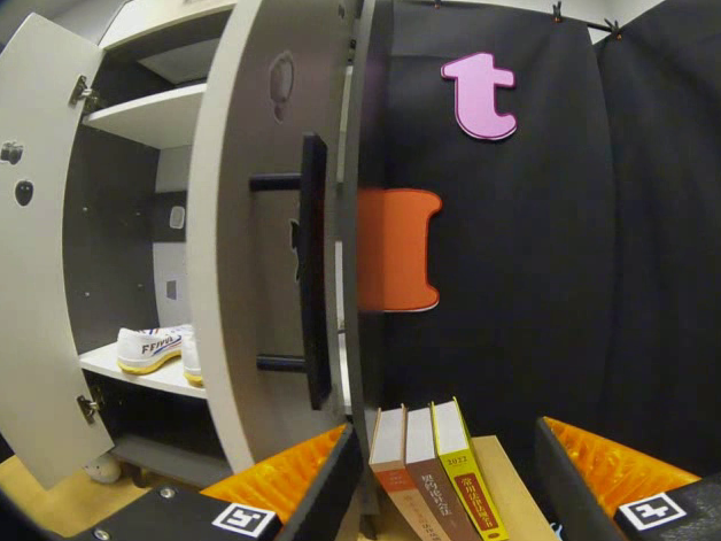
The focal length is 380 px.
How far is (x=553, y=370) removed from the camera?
2.783 ft

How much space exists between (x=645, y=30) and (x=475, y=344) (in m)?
1.17

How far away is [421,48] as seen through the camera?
0.83 metres

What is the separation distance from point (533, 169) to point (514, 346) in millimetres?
526

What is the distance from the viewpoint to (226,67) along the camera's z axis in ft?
0.47

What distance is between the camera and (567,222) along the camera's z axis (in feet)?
2.69

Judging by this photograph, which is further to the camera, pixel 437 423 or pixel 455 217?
pixel 455 217

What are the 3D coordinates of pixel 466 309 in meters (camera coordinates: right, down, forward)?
(0.259, 0.111, 0.869)

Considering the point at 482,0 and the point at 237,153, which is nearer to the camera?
the point at 237,153

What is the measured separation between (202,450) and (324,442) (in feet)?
2.22

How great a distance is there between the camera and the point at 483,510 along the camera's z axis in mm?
414

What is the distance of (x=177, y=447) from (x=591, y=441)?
2.601ft

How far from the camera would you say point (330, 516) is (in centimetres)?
10.1

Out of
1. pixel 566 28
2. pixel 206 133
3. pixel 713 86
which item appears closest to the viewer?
pixel 206 133

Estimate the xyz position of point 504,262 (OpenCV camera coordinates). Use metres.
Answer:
(0.353, -0.021, 0.850)

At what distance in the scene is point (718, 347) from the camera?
493 millimetres

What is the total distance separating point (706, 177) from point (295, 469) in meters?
0.95

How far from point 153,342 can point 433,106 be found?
859 mm

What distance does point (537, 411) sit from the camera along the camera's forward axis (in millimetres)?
866

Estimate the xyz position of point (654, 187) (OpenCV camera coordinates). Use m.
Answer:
(0.748, -0.243, 0.695)

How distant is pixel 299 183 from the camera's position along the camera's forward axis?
0.18 m

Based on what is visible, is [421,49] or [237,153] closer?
[237,153]

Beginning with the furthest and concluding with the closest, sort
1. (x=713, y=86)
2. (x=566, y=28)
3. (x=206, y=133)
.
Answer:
(x=566, y=28) → (x=713, y=86) → (x=206, y=133)
